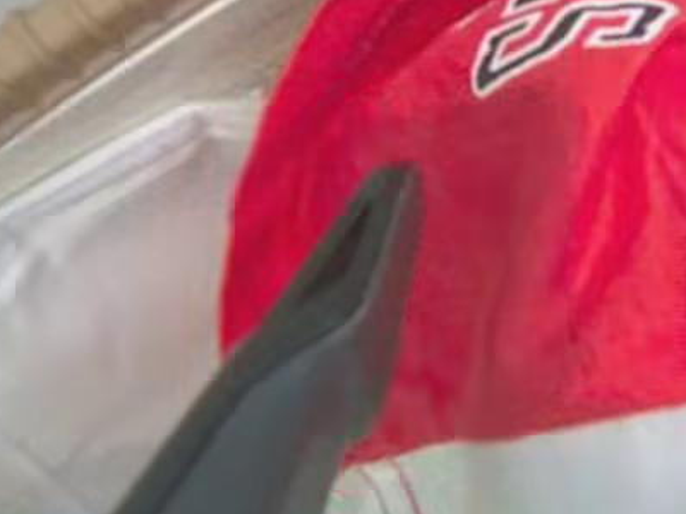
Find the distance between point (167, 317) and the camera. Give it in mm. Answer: about 186 millimeters
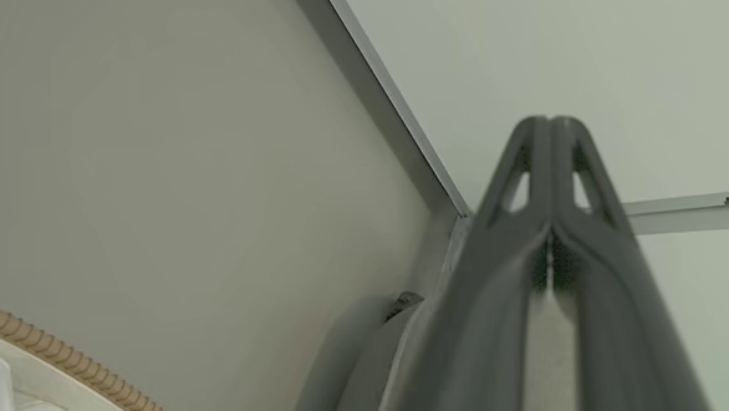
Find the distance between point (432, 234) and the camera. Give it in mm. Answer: about 1071 millimeters
